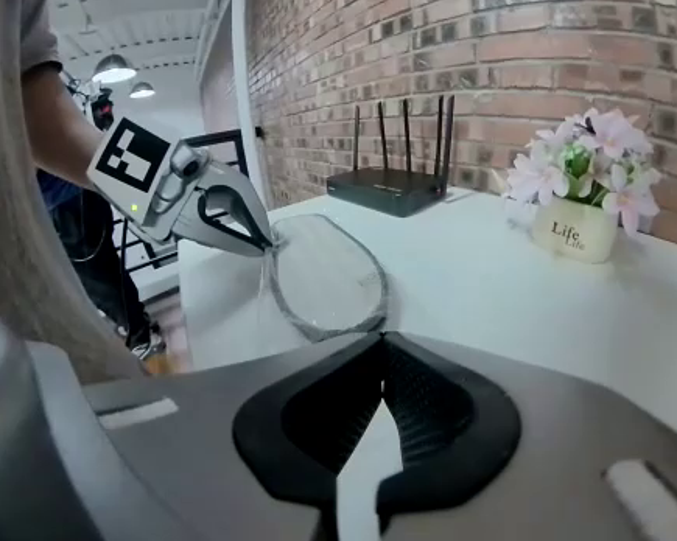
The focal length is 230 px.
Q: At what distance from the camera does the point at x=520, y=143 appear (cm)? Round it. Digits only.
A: 35
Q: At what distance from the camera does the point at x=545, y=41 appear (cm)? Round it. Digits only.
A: 19
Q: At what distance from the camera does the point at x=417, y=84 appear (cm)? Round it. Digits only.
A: 47
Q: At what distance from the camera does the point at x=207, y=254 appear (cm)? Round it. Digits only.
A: 38
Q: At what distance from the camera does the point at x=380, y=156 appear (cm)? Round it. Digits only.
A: 71
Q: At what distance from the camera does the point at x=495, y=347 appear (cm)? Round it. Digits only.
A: 17
